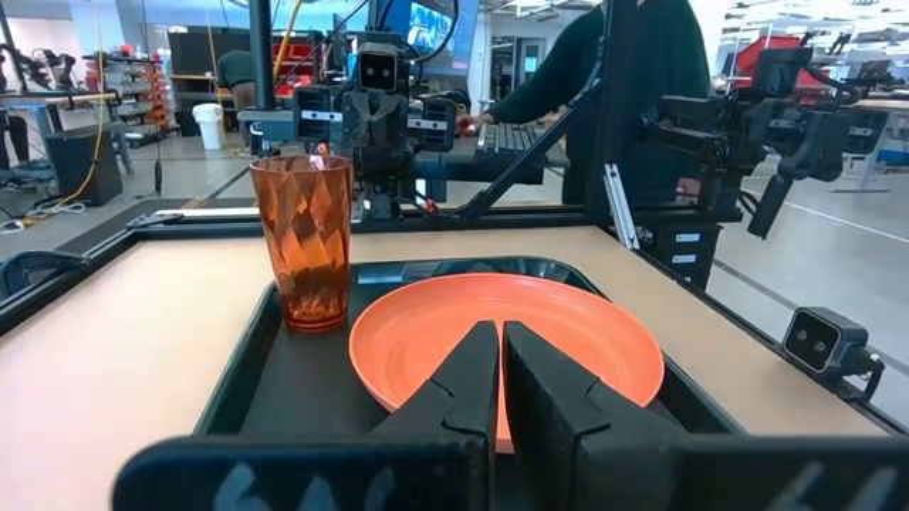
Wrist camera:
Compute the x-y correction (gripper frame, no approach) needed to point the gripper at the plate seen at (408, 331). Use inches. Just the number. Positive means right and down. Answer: -2.2, 5.7
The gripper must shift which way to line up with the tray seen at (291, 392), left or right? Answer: left
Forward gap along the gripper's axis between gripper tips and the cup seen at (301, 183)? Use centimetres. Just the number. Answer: 28.2
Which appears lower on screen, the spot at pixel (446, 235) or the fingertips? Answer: the fingertips
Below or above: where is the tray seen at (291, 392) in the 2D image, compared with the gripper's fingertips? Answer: below
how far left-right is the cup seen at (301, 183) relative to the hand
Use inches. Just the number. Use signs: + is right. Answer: -5.6
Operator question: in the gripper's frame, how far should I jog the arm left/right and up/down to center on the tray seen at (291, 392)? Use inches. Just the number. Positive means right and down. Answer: -5.5, 6.5
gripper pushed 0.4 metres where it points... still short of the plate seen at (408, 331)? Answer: no
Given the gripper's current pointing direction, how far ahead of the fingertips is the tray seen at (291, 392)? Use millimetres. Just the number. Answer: 203
